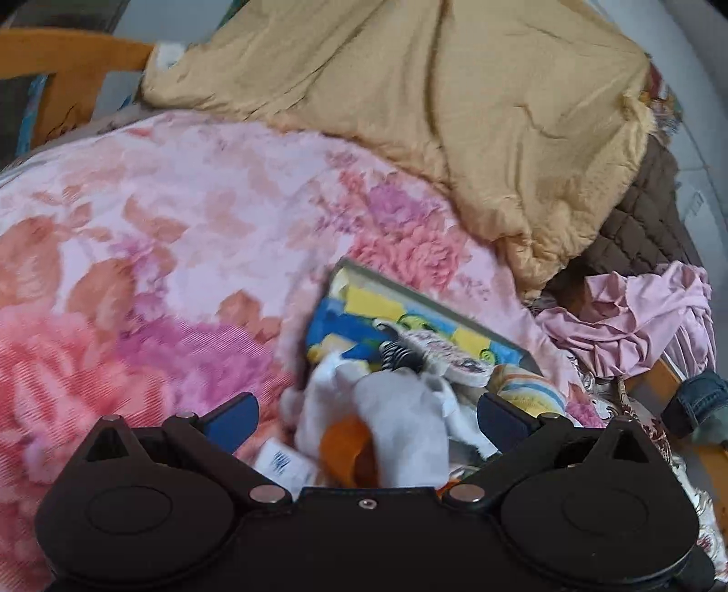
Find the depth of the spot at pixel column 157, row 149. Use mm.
252 millimetres
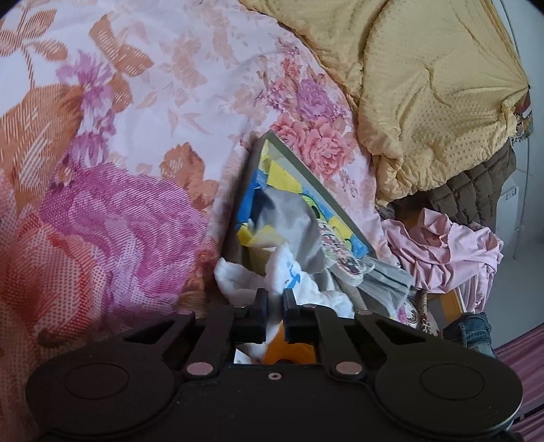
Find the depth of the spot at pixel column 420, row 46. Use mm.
626 millimetres
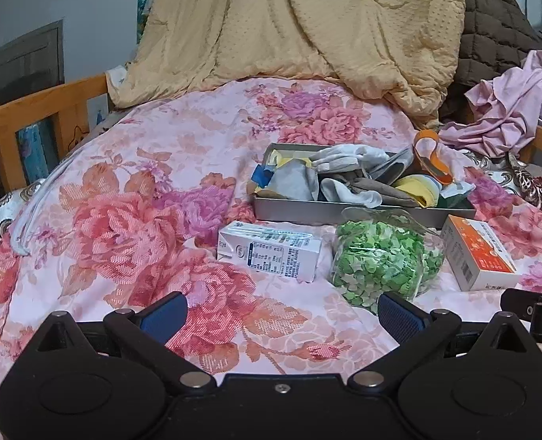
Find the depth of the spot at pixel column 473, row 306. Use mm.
271 millimetres
